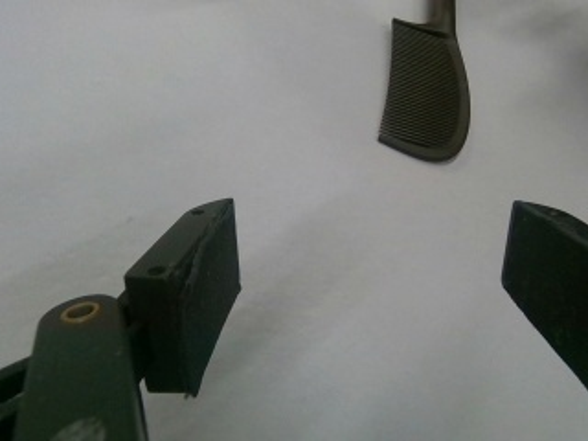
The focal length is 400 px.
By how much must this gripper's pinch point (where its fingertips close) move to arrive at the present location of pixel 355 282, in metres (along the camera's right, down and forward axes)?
(0.005, 0.023, 0.051)

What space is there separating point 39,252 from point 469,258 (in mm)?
172

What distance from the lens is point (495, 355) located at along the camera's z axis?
0.529 feet

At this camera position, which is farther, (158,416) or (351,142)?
(351,142)

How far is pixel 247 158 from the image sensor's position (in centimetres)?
17.7

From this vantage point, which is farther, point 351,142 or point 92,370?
point 351,142

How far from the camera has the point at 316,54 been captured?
0.737ft

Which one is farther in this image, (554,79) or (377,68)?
(554,79)

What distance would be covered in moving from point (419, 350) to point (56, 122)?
0.17m

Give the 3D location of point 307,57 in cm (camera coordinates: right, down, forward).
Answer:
(0.8, -9.0, 22.1)

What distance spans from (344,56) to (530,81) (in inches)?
6.06

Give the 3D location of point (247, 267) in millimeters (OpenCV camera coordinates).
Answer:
(-17, 18, 152)

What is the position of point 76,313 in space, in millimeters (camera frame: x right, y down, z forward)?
(-36, 16, 70)

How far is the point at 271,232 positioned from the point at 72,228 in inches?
2.71

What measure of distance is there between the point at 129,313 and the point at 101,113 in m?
0.12

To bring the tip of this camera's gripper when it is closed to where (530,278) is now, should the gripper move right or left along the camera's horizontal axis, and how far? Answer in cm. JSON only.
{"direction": "right", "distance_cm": 3.5}

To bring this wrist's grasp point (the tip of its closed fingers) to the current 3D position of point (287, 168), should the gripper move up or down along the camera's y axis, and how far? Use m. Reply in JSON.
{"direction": "up", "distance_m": 0.025}

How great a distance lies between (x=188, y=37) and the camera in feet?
0.67

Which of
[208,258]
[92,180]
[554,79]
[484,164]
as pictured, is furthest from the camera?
[554,79]

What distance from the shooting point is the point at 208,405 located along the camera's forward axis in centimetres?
12.6

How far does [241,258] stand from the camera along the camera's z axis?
0.504 feet

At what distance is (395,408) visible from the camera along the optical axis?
14.0 cm

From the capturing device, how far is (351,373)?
0.14 meters

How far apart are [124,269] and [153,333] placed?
0.08 m

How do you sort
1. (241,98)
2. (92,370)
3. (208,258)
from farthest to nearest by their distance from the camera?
1. (241,98)
2. (208,258)
3. (92,370)

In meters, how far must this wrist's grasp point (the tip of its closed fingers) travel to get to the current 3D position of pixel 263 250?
0.06

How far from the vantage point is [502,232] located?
0.644ft
